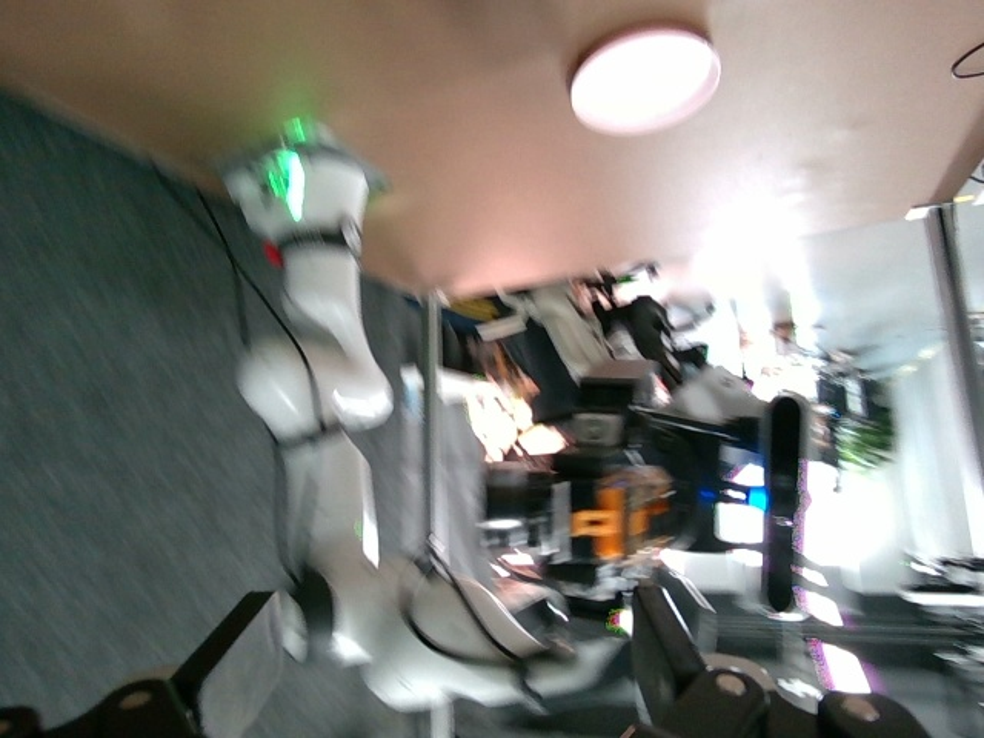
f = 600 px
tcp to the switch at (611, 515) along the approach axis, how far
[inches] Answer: 5.0 inches
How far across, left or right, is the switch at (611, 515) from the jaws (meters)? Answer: 0.066 meters right
